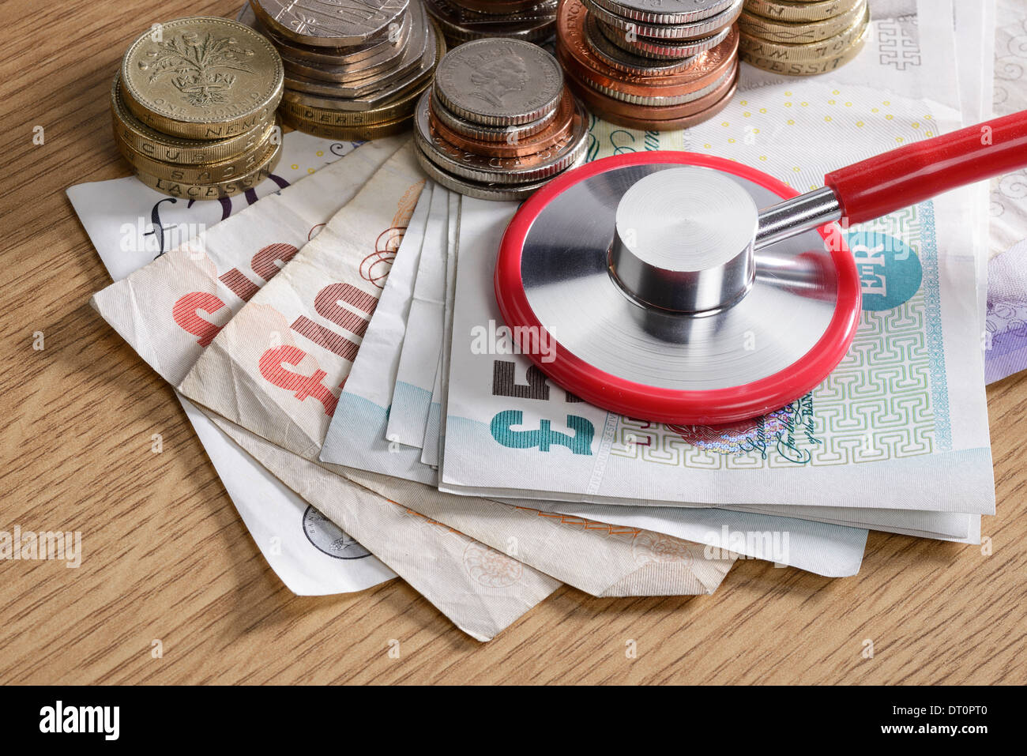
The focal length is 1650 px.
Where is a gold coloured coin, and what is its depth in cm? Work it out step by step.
Location: (201, 77)
Opposite edges: (122, 77), (281, 79)
Size in the image = sqrt((281 - 122)**2 + (79 - 77)**2) = 159 px
Actual size ~ 2.3 cm
Depth = focal length * actual size / size in the image = 1650 * 2.3 / 159 = 23.9 cm
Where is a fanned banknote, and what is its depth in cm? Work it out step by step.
Location: (814, 434)
Opposite edges: (457, 491), (971, 249)
Size in the image = sqrt((971 - 457)**2 + (491 - 249)**2) = 568 px
Actual size ~ 7.3 cm
Depth = focal length * actual size / size in the image = 1650 * 7.3 / 568 = 21.2 cm
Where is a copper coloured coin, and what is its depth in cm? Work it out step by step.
Location: (648, 114)
Opposite edges: (582, 99), (726, 106)
Size in the image = sqrt((726 - 582)**2 + (106 - 99)**2) = 144 px
Actual size ~ 2.1 cm
Depth = focal length * actual size / size in the image = 1650 * 2.1 / 144 = 24.1 cm
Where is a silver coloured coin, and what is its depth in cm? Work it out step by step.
Location: (500, 163)
Opposite edges: (416, 143), (581, 155)
Size in the image = sqrt((581 - 416)**2 + (155 - 143)**2) = 165 px
Actual size ~ 2.3 cm
Depth = focal length * actual size / size in the image = 1650 * 2.3 / 165 = 23.0 cm
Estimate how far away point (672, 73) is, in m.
0.24
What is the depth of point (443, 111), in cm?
23.4
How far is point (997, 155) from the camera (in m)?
0.22
